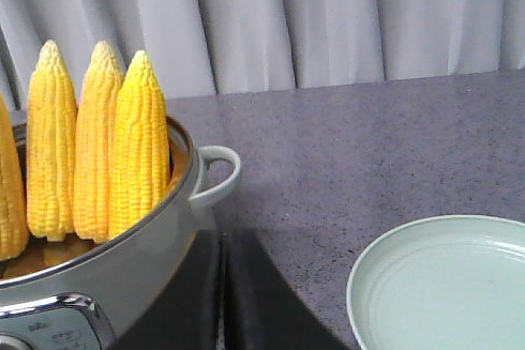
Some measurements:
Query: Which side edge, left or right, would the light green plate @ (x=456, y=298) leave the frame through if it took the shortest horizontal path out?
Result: right
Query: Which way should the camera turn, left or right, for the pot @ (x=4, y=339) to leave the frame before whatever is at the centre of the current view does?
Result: right
